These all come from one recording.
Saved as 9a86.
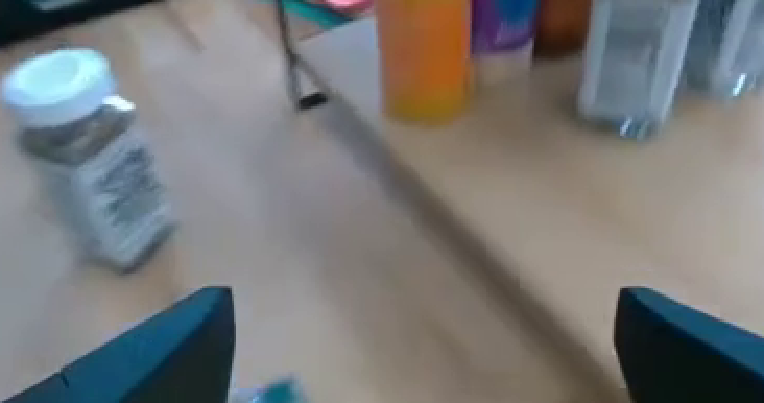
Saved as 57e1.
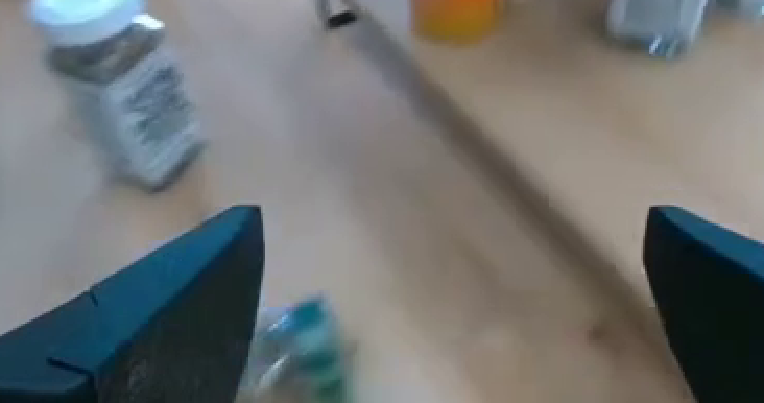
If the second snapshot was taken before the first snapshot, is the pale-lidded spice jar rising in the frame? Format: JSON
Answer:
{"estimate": "no"}
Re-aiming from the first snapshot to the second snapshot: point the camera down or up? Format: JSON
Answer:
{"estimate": "down"}
